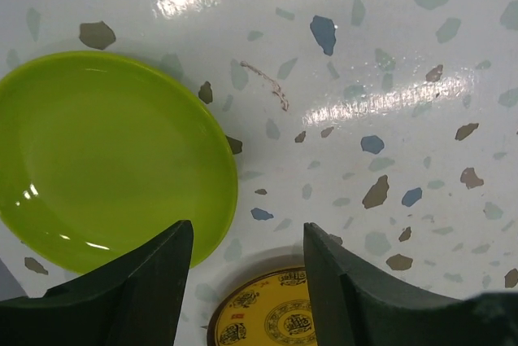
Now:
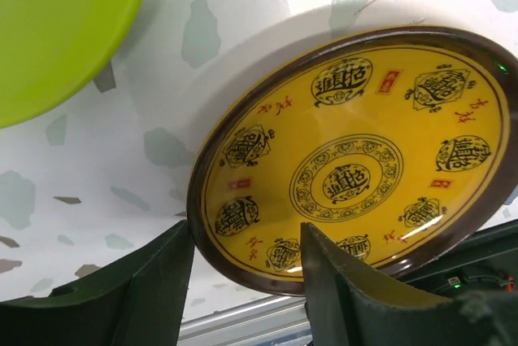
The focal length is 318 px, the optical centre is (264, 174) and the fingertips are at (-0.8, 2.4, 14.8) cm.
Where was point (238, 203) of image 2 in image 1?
[235, 326]
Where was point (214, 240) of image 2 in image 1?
out of view
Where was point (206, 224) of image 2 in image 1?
[218, 336]
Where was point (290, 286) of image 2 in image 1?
out of view
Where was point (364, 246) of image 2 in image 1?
out of view
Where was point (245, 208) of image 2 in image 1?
[238, 329]
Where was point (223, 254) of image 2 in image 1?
out of view
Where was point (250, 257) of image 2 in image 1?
out of view
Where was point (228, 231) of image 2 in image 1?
[227, 342]
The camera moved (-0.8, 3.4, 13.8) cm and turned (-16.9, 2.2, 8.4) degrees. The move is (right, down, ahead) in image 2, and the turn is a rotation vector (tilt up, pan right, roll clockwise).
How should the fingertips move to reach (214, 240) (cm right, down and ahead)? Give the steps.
Same point in image 1: out of view, so can't triangulate
Depth by eye ≈ 14.8 cm
Right of the camera = (x − centre x) × depth / focal length = (214 − 264) × 14.8 / 318 = -2.3 cm
Down from the camera = (y − centre y) × depth / focal length = (240 − 174) × 14.8 / 318 = 3.1 cm
Offset = (right, down, depth) − fingertips = (-2.3, 3.1, 14.8) − (-0.8, 2.4, 14.8) = (-1.5, 0.7, 0.0) cm
Between the fingers? yes
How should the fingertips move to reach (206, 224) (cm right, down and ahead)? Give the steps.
Same point in image 1: (218, 336)
Lens distortion: small
Without the rotation = (218, 336) rotated by (16.9, -2.2, -8.4) degrees = (226, 237)
Disparity in x = 226 − 206 = 20 px
Pixels from centre = 226 − 264 = -38 px
Depth = (focal length × move right − pixels from centre × move ahead) / disparity = (318 × (-0.8) − (-38) × 13.8) / 20 = (-254.4 − (-524.4)) / 20 = 270 / 20 = 13.5 cm
Right of the camera = (x − centre x) × depth / focal length = (206 − 264) × 13.5 / 318 = -2.5 cm
Down from the camera = (y − centre y) × depth / focal length = (224 − 174) × 13.5 / 318 = 2.1 cm
Offset = (right, down, depth) − fingertips = (-2.5, 2.1, 13.5) − (-0.8, 2.4, 14.8) = (-1.7, -0.3, -1.3) cm
Between the fingers? maybe
